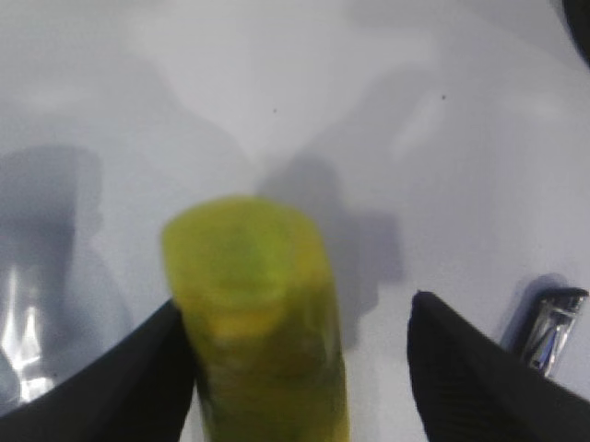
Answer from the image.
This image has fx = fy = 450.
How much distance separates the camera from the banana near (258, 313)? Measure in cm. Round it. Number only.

10

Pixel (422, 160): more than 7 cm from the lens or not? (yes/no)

yes

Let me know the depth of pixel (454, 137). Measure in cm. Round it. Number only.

15

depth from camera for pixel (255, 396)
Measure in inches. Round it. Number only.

4

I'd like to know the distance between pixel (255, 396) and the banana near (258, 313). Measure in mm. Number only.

19

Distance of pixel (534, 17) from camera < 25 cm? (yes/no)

yes

